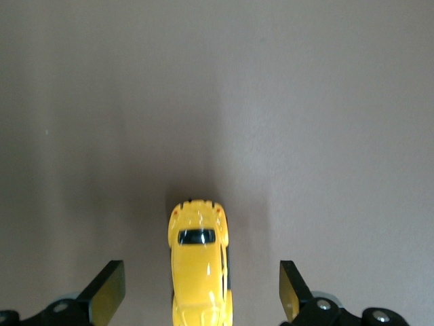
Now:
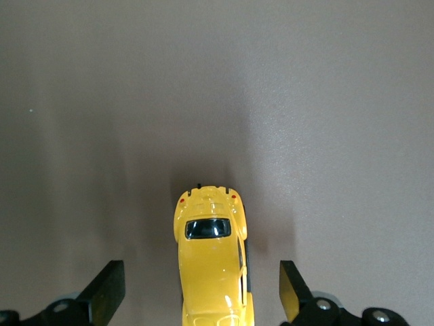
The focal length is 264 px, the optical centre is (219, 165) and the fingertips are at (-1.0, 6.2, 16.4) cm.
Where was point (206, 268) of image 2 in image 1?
[194, 269]
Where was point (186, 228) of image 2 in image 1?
[178, 236]
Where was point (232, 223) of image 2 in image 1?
[217, 232]
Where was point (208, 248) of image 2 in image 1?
[196, 253]
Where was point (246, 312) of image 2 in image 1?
[226, 306]
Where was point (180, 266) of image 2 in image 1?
[172, 267]
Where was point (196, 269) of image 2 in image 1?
[186, 270]
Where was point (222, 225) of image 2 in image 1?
[208, 234]
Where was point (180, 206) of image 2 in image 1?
[174, 218]
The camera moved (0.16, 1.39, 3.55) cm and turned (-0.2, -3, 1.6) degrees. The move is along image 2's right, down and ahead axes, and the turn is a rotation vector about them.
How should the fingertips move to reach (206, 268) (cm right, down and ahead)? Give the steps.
Same point in image 1: (194, 269)
Lens distortion: small
With the camera's turn undone = (194, 269) rotated by (0.2, 3, -1.6) degrees = (211, 268)
Parallax in x = 211 − 206 = 5 px, too small to triangulate
Depth ≈ 15.2 cm
Right of the camera = (x − centre x) × depth ÷ focal length = (206 − 219) × 15.2 ÷ 264 = -0.7 cm
Down from the camera = (y − centre y) × depth ÷ focal length = (268 − 165) × 15.2 ÷ 264 = 5.9 cm
From the fingertips = (right, down, depth) − fingertips = (-0.7, 5.9, 15.2) − (-1.0, 6.2, 16.4) = (0.3, -0.3, -1.2) cm
Between the fingers? yes
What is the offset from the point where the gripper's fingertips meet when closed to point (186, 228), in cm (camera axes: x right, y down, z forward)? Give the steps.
Same point in image 1: (178, 236)
Lens distortion: small
With the camera's turn undone = (178, 236) rotated by (0.2, 3, -1.6) degrees = (194, 235)
Parallax in x = 194 − 186 = 8 px, too small to triangulate
Depth ≈ 15.9 cm
Right of the camera = (x − centre x) × depth ÷ focal length = (186 − 219) × 15.9 ÷ 264 = -2.0 cm
Down from the camera = (y − centre y) × depth ÷ focal length = (228 − 165) × 15.9 ÷ 264 = 3.8 cm
From the fingertips = (right, down, depth) − fingertips = (-2.0, 3.8, 15.9) − (-1.0, 6.2, 16.4) = (-1.0, -2.4, -0.5) cm
Between the fingers? no
